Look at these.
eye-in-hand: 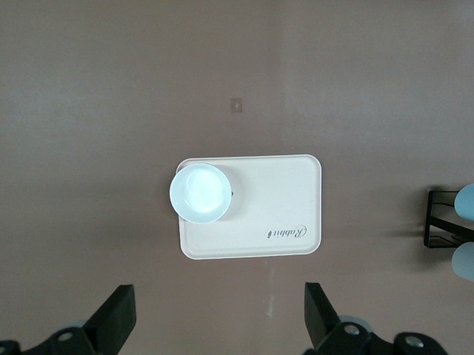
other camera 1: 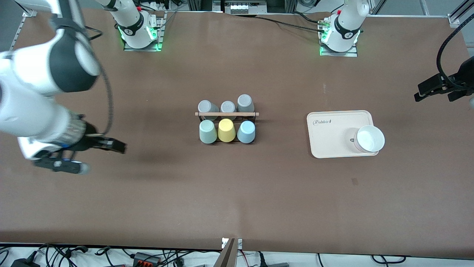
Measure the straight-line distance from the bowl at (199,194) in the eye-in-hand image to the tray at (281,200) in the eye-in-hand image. approximately 176 mm
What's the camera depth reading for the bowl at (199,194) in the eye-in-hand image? approximately 593 mm
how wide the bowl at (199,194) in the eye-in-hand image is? approximately 121 mm
